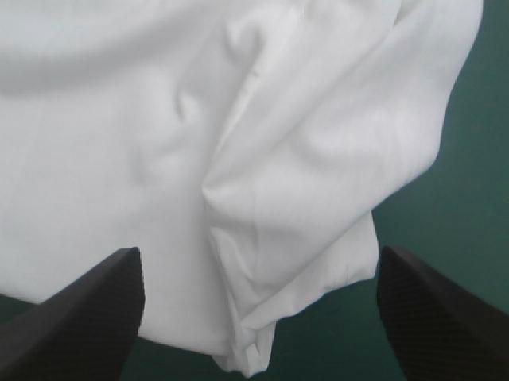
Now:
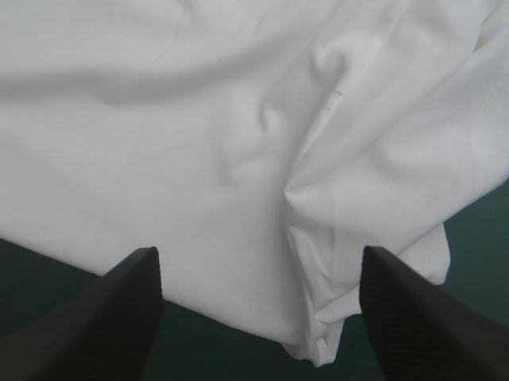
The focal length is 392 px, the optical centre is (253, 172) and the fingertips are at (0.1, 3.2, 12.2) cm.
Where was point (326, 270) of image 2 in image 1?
[250, 272]
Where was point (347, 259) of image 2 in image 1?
[272, 258]
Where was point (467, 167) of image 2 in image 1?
[391, 153]
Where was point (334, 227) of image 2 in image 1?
[256, 225]
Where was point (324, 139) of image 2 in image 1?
[243, 127]
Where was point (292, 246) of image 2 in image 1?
[214, 248]
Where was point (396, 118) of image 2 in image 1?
[317, 101]
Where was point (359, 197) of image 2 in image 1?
[281, 190]
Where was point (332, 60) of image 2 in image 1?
[246, 37]
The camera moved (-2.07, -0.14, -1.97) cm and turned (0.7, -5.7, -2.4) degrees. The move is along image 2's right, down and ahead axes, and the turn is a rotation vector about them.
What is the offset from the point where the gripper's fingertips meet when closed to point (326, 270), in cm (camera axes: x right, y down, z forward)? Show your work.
Same point in image 1: (250, 272)
Lens distortion: small
Without the rotation = (250, 272) rotated by (-0.7, 5.7, 2.4) degrees = (285, 278)
Disparity in x = 285 - 326 = -41 px
Pixels from centre = 285 - 253 = 32 px
Depth = (focal length * move right - pixels from centre * move ahead) / disparity = (392 * (-2.07) - 32 * (-1.97)) / (-41) = (-811.44 - (-63.04)) / (-41) = -748.4 / (-41) = 18.3 cm
Right of the camera = (x - centre x) * depth / focal length = (326 - 253) * 18.3 / 392 = 3.4 cm
Down from the camera = (y - centre y) * depth / focal length = (270 - 172) * 18.3 / 392 = 4.6 cm
Offset = (right, down, depth) - fingertips = (3.4, 4.6, 18.3) - (0.1, 3.2, 12.2) = (3.3, 1.4, 6.1) cm
Between the fingers? no
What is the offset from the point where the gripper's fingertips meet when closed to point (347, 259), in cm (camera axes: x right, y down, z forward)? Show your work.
Same point in image 1: (272, 258)
Lens distortion: small
Without the rotation = (272, 258) rotated by (-0.7, 5.7, 2.4) degrees = (308, 265)
Disparity in x = 308 - 347 = -39 px
Pixels from centre = 308 - 253 = 55 px
Depth = (focal length * move right - pixels from centre * move ahead) / disparity = (392 * (-2.07) - 55 * (-1.97)) / (-39) = (-811.44 - (-108.35)) / (-39) = -703.09 / (-39) = 18.0 cm
Right of the camera = (x - centre x) * depth / focal length = (347 - 253) * 18.0 / 392 = 4.3 cm
Down from the camera = (y - centre y) * depth / focal length = (259 - 172) * 18.0 / 392 = 4.0 cm
Offset = (right, down, depth) - fingertips = (4.3, 4.0, 18.0) - (0.1, 3.2, 12.2) = (4.2, 0.8, 5.8) cm
Between the fingers? no
